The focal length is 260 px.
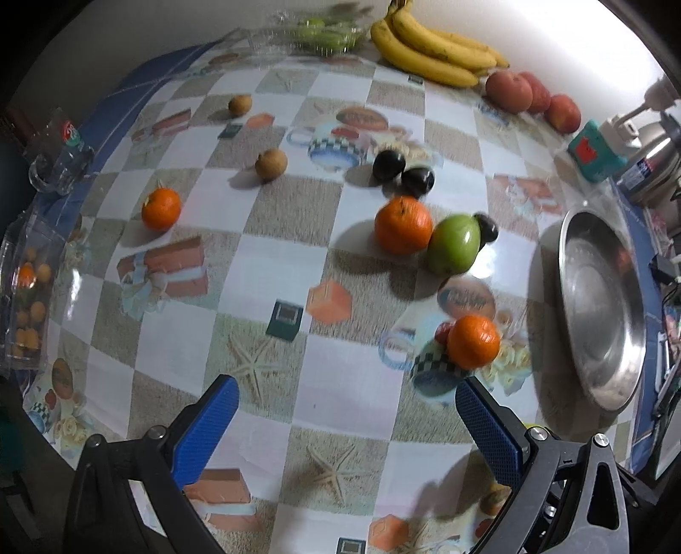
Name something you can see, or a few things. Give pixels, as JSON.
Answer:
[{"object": "teal box", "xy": [596, 151]}, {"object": "glass mug", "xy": [59, 162]}, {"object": "plastic fruit box", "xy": [25, 298]}]

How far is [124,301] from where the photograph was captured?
16.2 centimetres

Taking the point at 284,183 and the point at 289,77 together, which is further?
the point at 289,77

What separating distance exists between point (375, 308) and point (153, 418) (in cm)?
19.0

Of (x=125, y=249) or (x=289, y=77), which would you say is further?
(x=289, y=77)

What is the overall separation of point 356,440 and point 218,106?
35.9 centimetres

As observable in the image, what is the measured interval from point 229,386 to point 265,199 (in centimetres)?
15.0

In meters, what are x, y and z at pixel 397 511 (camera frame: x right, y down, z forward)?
(0.038, 0.153, 0.141)

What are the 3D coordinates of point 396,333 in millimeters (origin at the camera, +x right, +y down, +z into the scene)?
(35, 22, 174)

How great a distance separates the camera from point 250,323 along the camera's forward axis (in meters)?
0.168

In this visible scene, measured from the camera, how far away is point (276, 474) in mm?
145

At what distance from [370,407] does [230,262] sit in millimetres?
141

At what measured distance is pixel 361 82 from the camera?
0.236m

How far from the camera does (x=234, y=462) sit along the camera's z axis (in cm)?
14.4

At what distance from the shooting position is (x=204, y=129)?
207 mm

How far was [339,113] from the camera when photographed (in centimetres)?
22.0

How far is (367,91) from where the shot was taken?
0.232 metres
